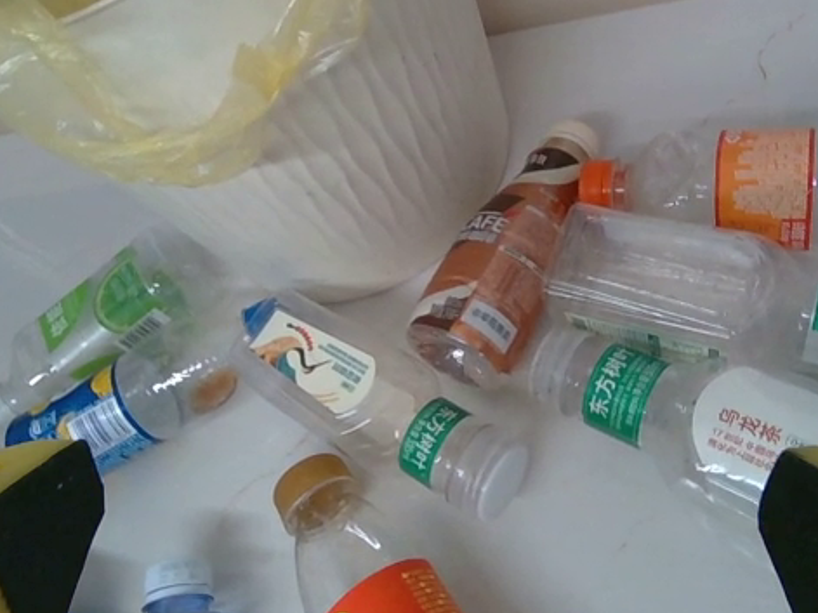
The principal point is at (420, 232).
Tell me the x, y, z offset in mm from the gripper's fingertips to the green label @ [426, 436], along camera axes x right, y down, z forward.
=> (1, 60, 218)
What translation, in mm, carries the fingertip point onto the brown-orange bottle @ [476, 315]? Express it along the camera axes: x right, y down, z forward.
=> (26, 6, 238)
